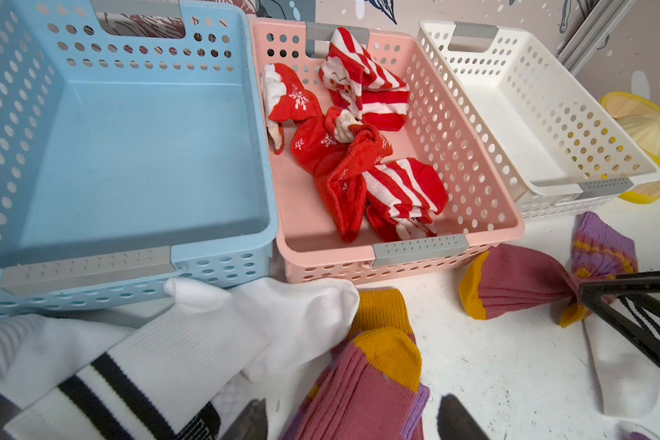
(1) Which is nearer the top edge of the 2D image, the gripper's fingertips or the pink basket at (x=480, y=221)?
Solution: The pink basket at (x=480, y=221) is nearer the top of the 2D image than the gripper's fingertips.
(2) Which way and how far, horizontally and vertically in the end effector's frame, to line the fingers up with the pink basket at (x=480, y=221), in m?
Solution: You'd move 0.13 meters right and 0.03 meters down.
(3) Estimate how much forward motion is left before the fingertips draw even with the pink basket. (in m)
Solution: Approx. 0.21 meters.
